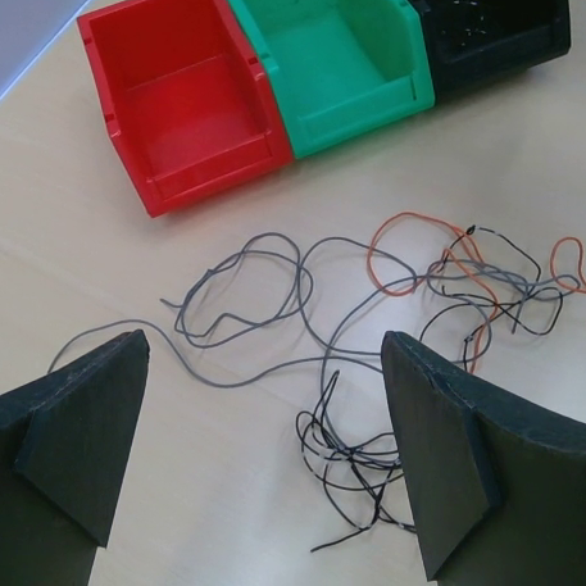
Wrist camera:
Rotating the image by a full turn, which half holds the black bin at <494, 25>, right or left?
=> right
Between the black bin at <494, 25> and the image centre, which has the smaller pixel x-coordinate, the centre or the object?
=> the centre
